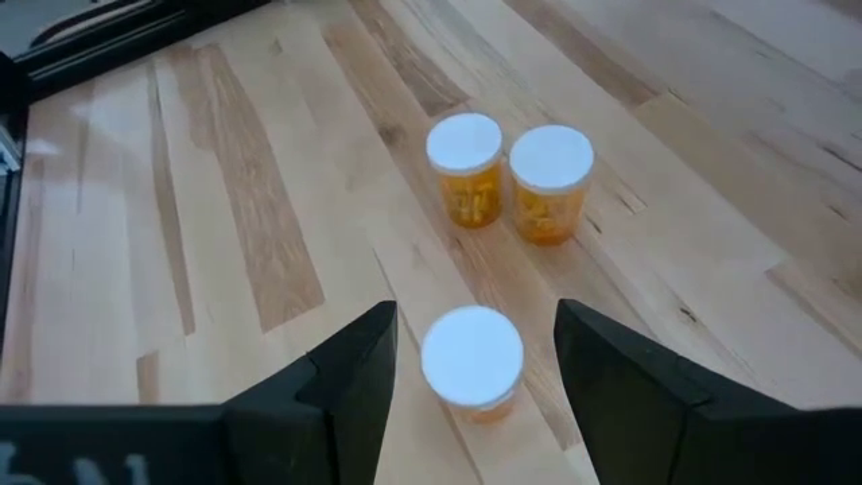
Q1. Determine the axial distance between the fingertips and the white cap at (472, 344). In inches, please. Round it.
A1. 3

